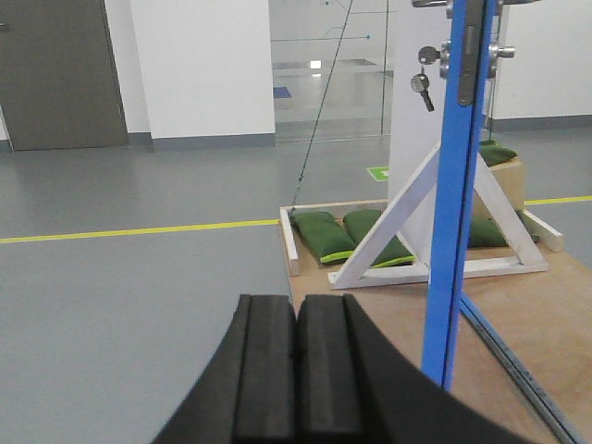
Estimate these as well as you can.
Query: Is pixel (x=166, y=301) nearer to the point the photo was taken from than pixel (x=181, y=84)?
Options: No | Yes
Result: Yes
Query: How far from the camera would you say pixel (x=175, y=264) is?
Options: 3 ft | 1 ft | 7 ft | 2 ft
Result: 7 ft
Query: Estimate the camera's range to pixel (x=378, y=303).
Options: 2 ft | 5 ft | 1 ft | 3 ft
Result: 5 ft
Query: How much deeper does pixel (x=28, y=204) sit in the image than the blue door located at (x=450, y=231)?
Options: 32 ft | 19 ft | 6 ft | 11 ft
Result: 6 ft
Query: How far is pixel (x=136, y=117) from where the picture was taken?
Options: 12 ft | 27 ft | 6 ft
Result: 12 ft
